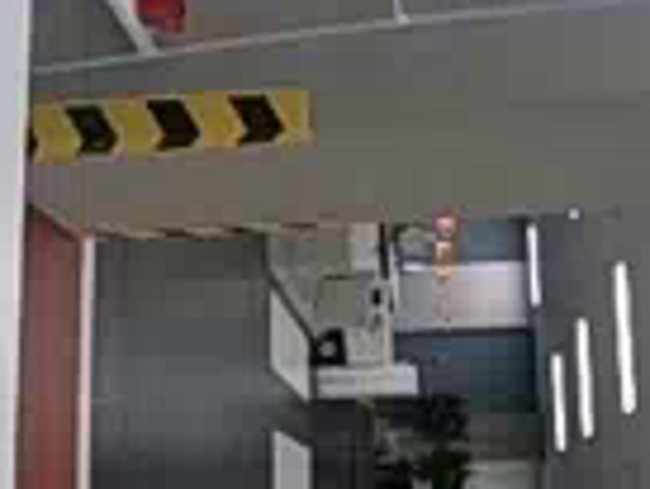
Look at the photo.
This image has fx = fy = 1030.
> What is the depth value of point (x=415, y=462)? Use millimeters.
12488 millimeters
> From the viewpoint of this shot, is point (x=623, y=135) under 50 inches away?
nope
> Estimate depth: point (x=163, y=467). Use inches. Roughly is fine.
162 inches
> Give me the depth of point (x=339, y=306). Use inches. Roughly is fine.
356 inches
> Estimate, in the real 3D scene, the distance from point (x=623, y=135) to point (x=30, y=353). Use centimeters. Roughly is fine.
166 centimeters
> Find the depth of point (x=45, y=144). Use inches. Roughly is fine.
93 inches
